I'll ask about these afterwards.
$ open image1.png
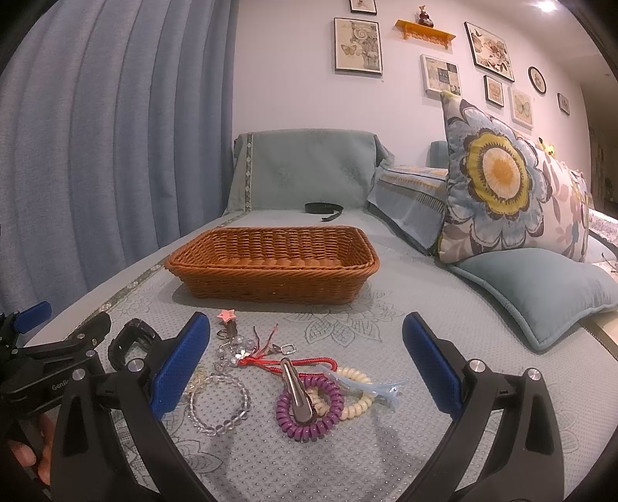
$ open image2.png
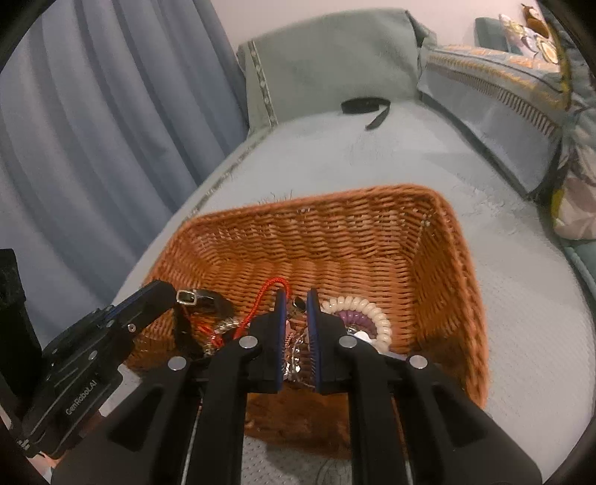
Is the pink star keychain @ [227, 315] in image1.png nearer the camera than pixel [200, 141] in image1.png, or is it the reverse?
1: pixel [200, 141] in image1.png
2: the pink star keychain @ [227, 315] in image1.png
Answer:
2
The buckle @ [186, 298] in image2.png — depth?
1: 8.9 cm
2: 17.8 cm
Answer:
2
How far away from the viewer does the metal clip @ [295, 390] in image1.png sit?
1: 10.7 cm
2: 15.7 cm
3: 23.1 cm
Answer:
2
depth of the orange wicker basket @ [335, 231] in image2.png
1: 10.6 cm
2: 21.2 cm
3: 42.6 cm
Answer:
2
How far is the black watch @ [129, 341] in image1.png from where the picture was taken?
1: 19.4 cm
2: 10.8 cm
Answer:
1
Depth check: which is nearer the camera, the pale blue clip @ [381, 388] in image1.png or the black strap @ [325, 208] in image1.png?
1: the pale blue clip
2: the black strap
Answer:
1
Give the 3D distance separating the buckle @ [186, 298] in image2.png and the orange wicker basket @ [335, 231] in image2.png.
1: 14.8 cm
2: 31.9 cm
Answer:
1
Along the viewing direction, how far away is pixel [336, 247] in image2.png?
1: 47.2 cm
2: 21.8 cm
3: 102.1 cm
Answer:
2
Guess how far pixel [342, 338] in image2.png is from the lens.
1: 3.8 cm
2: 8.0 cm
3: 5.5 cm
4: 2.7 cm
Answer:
2
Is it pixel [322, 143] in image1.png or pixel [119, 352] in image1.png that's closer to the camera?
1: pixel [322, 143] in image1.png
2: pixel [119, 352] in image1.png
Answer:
2
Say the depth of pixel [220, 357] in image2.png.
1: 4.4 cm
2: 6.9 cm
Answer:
2
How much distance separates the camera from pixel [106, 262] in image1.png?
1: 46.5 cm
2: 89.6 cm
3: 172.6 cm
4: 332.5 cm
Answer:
1
